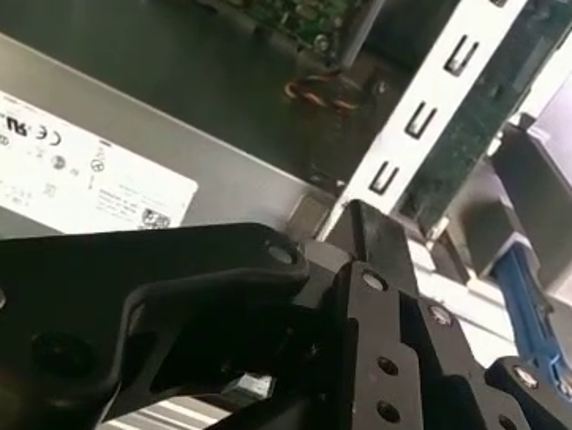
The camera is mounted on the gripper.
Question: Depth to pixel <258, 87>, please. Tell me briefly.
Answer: That's 274 mm.

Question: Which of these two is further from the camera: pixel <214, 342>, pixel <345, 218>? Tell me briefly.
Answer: Pixel <345, 218>, by depth.

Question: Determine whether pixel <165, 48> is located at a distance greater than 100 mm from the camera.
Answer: Yes.

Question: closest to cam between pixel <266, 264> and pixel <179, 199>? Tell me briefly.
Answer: Pixel <266, 264>, by the look of it.

